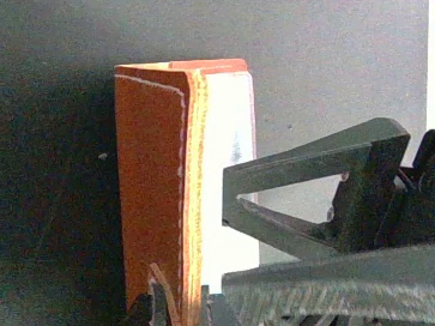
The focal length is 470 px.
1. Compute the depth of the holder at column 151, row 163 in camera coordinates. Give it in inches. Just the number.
4.0
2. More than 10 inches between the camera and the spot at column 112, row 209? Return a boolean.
false
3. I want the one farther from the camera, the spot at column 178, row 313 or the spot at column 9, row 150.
spot at column 9, row 150
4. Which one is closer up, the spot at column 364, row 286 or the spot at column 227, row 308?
spot at column 227, row 308
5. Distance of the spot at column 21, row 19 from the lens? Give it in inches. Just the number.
4.7
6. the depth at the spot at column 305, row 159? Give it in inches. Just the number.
6.9
